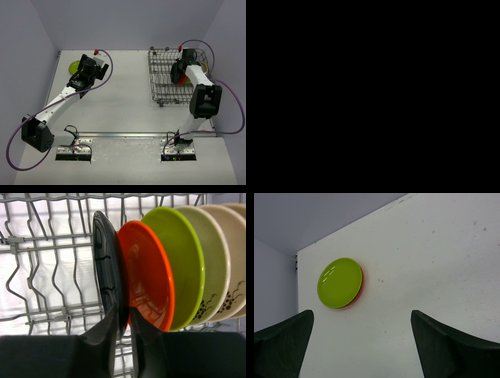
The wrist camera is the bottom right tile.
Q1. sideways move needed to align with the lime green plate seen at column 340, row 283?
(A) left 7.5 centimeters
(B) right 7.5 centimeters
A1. A

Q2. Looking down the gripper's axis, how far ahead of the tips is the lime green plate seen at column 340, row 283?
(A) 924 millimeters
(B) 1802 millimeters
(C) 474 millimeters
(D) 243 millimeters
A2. D

